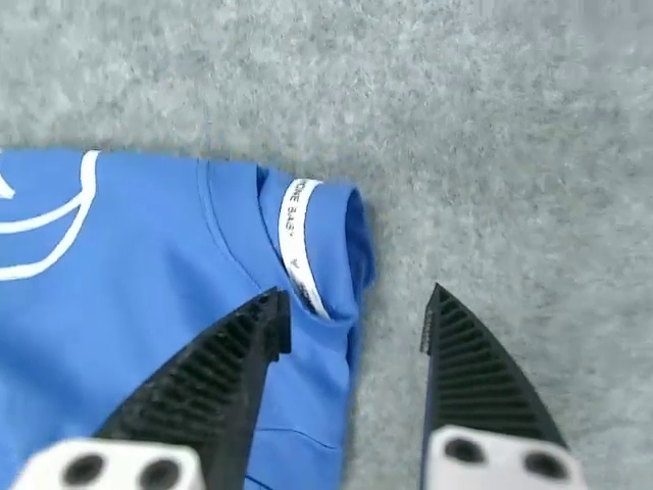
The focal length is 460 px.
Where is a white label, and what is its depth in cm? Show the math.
Pixel: (297, 240)
Edge pixels: (298, 179), (305, 298)
Size in the image = √((305 - 298)² + (298 - 179)²) = 119 px
Physical size ≈ 5.2 cm
Depth = focal length · physical size / size in the image = 460 · 5.2 / 119 = 20.1 cm
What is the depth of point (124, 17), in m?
0.198
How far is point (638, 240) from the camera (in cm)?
22.8
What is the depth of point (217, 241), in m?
0.202
